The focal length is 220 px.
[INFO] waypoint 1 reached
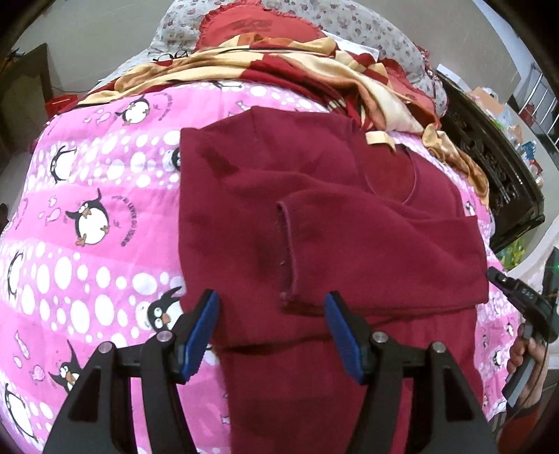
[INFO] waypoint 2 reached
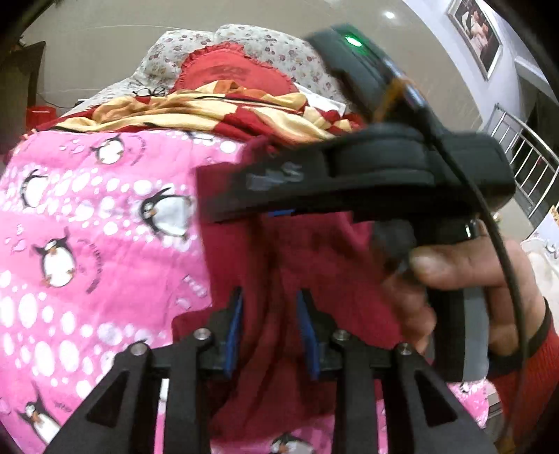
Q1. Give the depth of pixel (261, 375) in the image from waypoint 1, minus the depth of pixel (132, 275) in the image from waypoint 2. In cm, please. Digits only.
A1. -2.2

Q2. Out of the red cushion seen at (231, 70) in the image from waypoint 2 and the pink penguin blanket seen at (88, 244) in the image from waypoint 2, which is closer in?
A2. pink penguin blanket

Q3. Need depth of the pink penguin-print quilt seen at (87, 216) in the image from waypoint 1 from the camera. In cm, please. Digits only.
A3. 13.2

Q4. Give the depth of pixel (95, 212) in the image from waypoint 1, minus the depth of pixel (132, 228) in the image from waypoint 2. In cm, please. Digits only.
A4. -2.6

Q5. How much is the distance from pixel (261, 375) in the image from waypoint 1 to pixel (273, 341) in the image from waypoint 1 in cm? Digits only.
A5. 2.8

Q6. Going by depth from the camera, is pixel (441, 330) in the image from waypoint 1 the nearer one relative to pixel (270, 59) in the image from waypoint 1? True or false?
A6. true

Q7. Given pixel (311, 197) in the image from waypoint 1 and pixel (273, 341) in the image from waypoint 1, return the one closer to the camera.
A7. pixel (273, 341) in the image from waypoint 1

